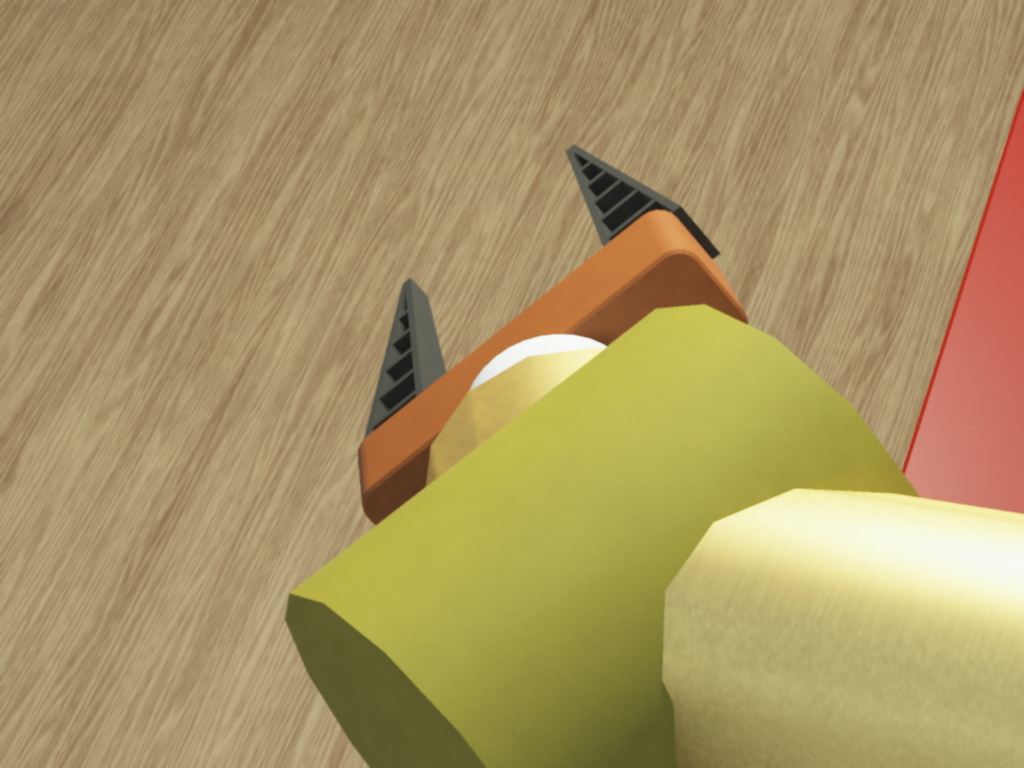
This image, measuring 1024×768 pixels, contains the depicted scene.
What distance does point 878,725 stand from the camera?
374 mm

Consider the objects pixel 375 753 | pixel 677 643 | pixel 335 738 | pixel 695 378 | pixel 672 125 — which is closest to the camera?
pixel 677 643

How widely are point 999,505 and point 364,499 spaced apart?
56.9 centimetres

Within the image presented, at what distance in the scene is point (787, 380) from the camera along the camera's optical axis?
42.9cm

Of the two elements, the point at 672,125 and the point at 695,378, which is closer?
the point at 695,378

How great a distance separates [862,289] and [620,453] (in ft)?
5.84

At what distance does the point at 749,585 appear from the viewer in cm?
39.8

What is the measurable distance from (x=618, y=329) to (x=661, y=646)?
0.16 metres

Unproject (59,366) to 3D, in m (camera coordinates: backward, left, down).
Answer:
(-2.115, 0.489, -0.019)

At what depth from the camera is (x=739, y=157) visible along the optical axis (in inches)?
88.89

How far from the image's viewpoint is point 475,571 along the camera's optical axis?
1.333 feet

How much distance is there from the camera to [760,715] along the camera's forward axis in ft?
1.28

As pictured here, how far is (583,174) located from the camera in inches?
26.17

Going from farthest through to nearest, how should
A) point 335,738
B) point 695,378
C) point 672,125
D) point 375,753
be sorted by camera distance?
1. point 672,125
2. point 335,738
3. point 375,753
4. point 695,378

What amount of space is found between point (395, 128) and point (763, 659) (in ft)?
6.35

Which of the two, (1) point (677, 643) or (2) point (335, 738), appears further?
(2) point (335, 738)

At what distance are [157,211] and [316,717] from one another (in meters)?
0.65

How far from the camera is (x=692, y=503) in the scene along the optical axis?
1.357 ft

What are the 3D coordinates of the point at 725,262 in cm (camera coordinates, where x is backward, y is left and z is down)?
(-218.1, -23.8, -13.5)

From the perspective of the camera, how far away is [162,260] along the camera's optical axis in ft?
7.18

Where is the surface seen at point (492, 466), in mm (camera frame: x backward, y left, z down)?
(-432, 4, 18)

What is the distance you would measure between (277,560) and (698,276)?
149.0 centimetres
